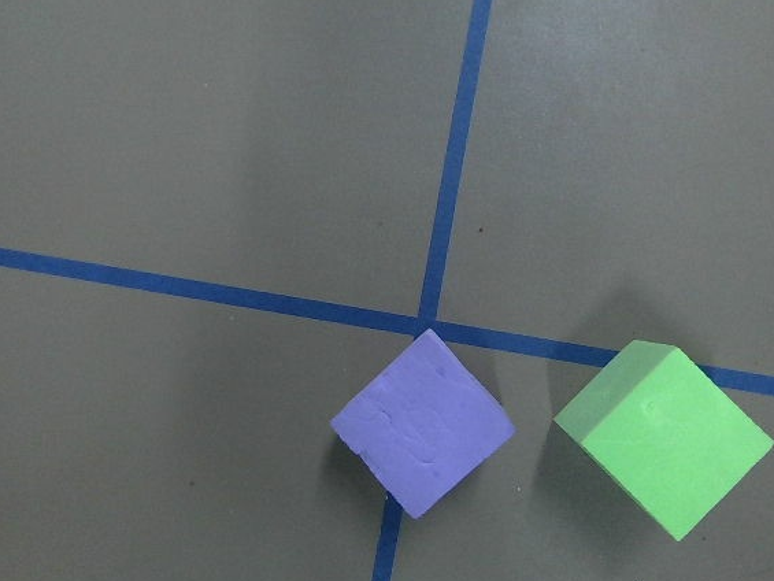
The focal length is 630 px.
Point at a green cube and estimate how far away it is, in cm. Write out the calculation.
Position in the image: (662, 436)
Edge pixels: (601, 370), (727, 493)
Span in pixels = √((727 - 601)² + (493 - 370)²) = 176 px
Actual span ≈ 7.9 cm
Depth = focal length · actual span / span in pixels = 630 · 7.9 / 176 = 28.3 cm
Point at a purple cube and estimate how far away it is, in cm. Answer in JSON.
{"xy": [421, 422], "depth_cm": 28.1}
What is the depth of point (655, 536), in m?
0.331
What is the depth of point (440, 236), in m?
0.340
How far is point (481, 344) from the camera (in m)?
0.338
